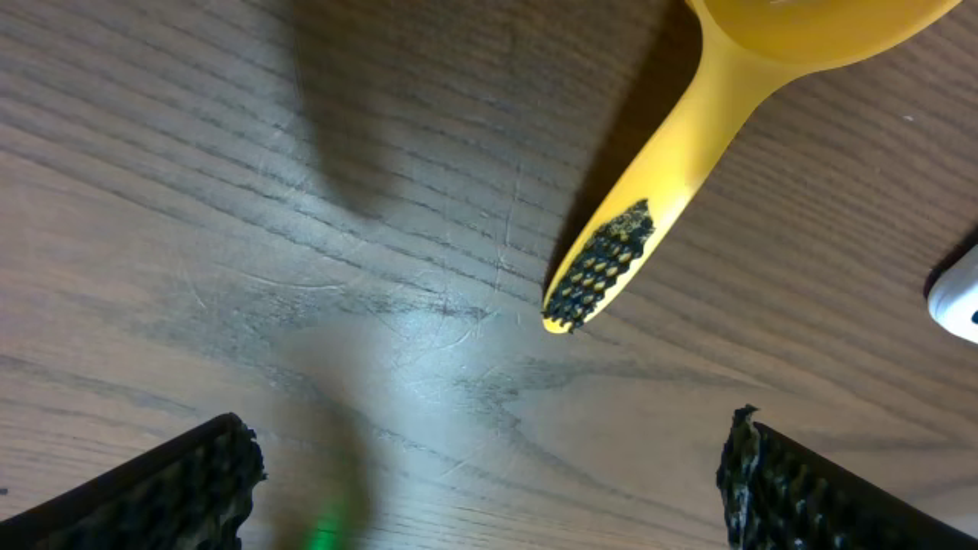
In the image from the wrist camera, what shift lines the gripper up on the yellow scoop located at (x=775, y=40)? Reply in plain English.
In the plane at right angles to the fingers, the tool must move to align with the yellow scoop located at (x=775, y=40) by 5.8 centimetres to the right and 7.1 centimetres up.
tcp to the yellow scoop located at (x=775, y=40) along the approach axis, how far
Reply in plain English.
Projected onto the approach axis, the distance from the fingertips to the yellow scoop located at (x=775, y=40) comes to 4.0 centimetres.
